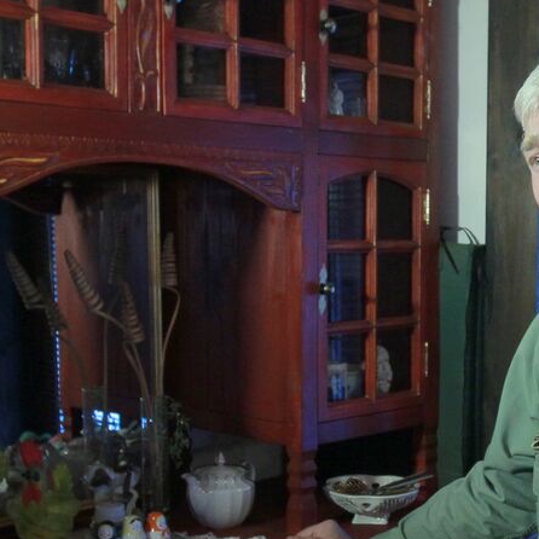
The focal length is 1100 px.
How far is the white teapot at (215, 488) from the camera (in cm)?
228.1
